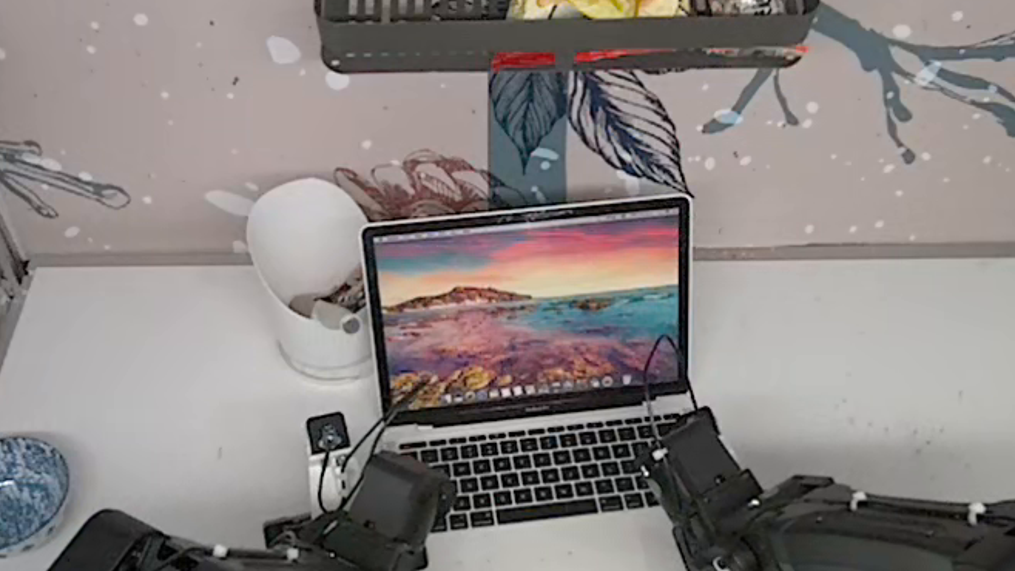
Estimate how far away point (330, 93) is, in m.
1.142
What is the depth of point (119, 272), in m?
1.244
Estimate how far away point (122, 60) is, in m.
1.094
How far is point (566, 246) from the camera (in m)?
1.037
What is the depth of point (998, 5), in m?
1.082
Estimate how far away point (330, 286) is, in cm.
110.0
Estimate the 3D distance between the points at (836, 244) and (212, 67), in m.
0.711
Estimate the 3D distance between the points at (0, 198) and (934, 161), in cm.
101.6
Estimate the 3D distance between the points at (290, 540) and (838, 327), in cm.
62.6
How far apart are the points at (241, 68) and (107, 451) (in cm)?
39.7
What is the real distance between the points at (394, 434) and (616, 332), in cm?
23.3
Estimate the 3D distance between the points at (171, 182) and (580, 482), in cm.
55.3
